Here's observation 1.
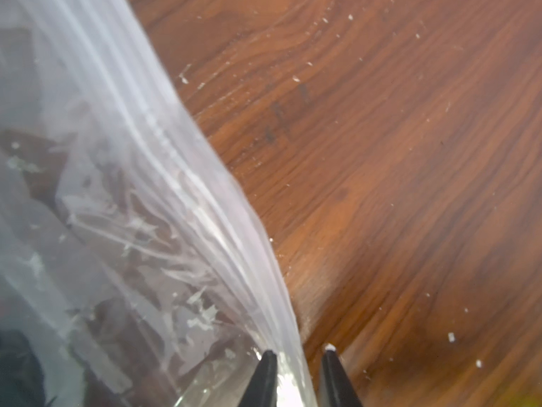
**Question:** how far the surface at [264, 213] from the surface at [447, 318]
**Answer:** around 0.115 m

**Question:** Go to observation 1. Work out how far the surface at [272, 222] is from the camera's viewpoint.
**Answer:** around 0.113 m

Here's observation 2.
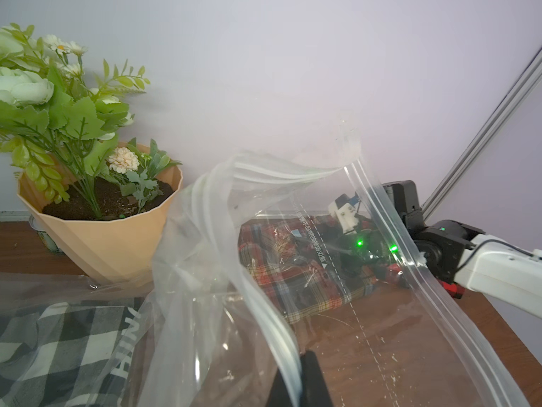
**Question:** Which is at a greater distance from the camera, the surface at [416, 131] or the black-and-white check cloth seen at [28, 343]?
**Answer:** the surface at [416, 131]

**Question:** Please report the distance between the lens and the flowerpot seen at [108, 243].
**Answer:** around 0.355 m

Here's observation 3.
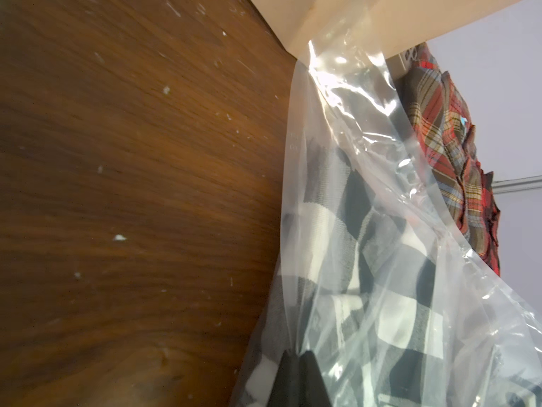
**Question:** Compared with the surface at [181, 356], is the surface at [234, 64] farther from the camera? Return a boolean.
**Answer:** true

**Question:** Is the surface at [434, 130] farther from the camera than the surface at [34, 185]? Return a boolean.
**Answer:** true

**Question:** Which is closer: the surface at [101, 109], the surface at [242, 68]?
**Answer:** the surface at [101, 109]

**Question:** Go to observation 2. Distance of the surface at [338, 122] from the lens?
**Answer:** around 0.521 m

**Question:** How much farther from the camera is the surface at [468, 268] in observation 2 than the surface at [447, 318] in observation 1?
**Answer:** 0.126 m

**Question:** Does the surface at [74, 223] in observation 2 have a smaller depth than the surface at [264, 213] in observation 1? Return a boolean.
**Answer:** false

